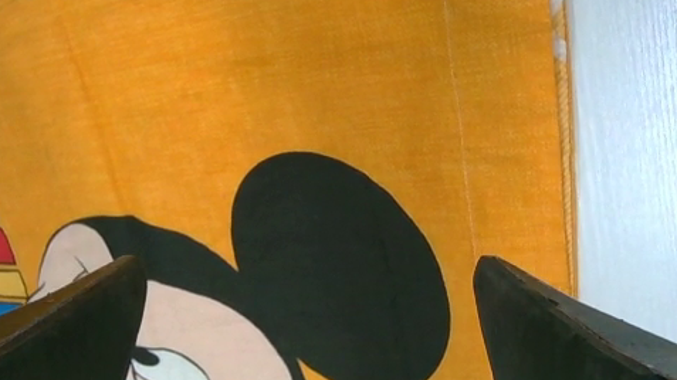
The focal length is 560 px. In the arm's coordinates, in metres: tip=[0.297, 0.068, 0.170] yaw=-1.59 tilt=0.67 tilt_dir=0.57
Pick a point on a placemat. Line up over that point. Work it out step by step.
Placemat: at (295, 29)
Where the gripper would land: (433, 136)
Gap right in the picture ≈ -0.077 m
Gap up in the picture ≈ 0.052 m
Picture right, in the arm's axes = (cos(yaw), sin(yaw)) = (cos(-1.59), sin(-1.59)) = (-0.019, -1.000)
Picture up, in the arm's axes = (-sin(yaw), cos(yaw)) = (1.000, -0.019)
Move = gap right × picture right + gap up × picture up = -0.077 × (-0.019, -1.000) + 0.052 × (1.000, -0.019) = (0.053, 0.076) m
New position = tip + move = (0.297, 0.068) + (0.053, 0.076) = (0.350, 0.144) m
Distance to move = √(0.053² + 0.076²) = 0.093 m
Lined up to begin with (within 0.02 m)? 0.093 ≥ 0.02, so no
